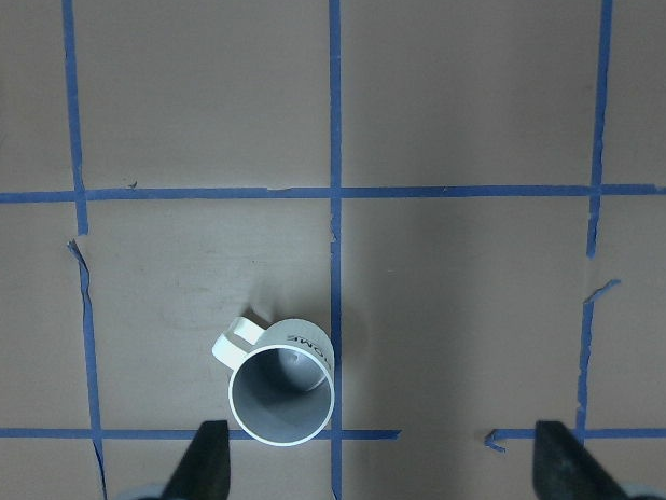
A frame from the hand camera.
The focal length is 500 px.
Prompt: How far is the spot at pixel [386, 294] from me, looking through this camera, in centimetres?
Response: approximately 47.5 centimetres

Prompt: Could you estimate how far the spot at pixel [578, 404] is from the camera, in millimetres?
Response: approximately 482 millimetres

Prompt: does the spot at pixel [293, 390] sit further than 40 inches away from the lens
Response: no

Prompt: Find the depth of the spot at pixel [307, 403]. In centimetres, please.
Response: approximately 46.0 centimetres

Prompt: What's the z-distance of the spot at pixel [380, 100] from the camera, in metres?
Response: approximately 0.451 metres

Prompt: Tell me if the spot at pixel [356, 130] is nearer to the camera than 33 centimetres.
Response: no

